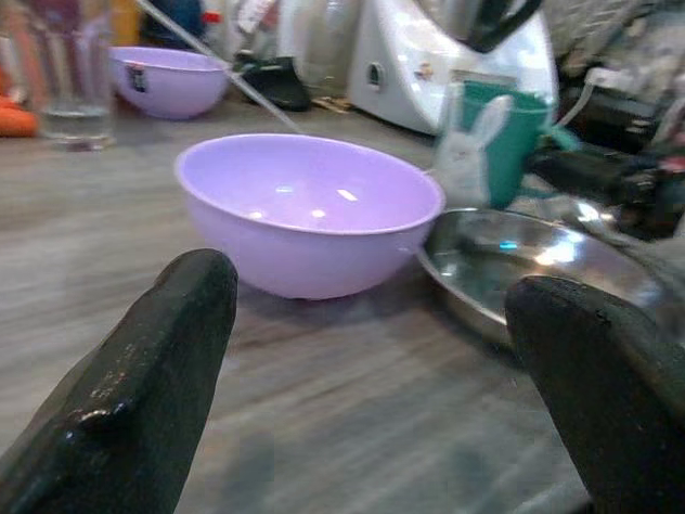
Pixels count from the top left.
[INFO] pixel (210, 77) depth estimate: 498 mm.
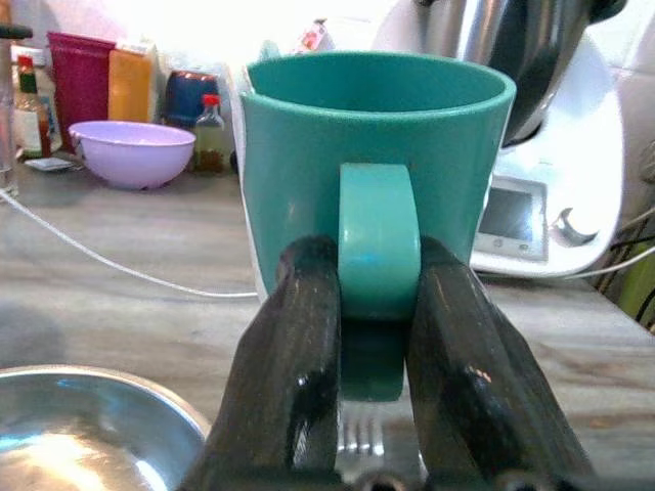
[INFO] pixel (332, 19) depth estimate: 627 mm.
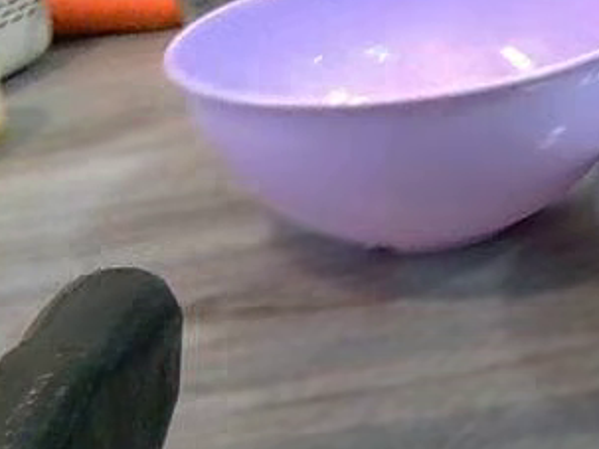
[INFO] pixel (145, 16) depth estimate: 527 mm.
